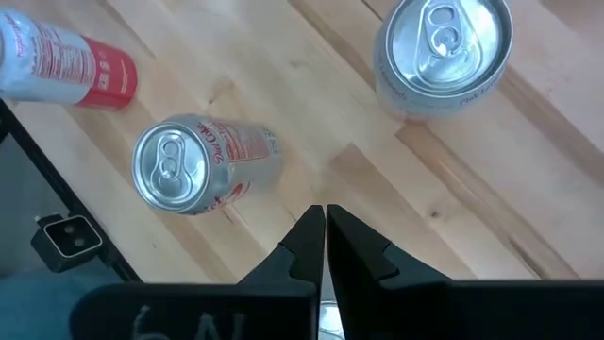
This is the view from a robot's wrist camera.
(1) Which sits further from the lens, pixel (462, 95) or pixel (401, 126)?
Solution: pixel (401, 126)
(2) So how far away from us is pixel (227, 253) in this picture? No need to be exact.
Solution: ~31 cm
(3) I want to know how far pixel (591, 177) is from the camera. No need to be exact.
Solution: ~23 cm
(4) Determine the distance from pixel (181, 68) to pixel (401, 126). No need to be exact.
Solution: ~22 cm
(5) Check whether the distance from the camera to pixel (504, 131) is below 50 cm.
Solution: yep
